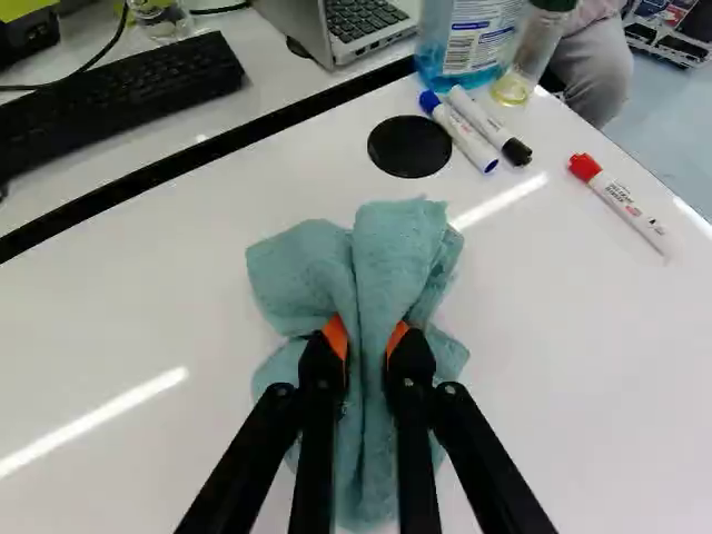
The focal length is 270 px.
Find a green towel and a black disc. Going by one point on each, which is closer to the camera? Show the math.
Green towel: pixel (382, 273), depth ≈ 13.4 cm
Black disc: pixel (408, 147), depth ≈ 28.2 cm
Compare the depths: 13.4 < 28.2
Closer to the camera: green towel
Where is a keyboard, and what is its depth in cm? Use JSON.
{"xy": [352, 19], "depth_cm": 33.7}
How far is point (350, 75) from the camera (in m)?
0.32
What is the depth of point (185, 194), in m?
0.27
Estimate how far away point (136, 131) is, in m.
0.30
